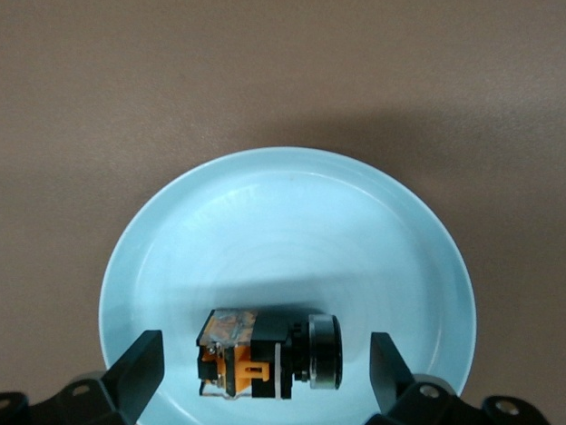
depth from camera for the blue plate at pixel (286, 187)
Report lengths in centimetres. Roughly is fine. 17 centimetres
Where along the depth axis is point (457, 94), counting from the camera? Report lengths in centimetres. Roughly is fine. 17 centimetres
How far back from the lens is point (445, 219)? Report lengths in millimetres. 179 millimetres
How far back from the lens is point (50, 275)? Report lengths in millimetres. 193 millimetres
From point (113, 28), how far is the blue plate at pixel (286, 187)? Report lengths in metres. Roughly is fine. 0.11 metres
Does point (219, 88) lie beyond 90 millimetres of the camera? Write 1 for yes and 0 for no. 1
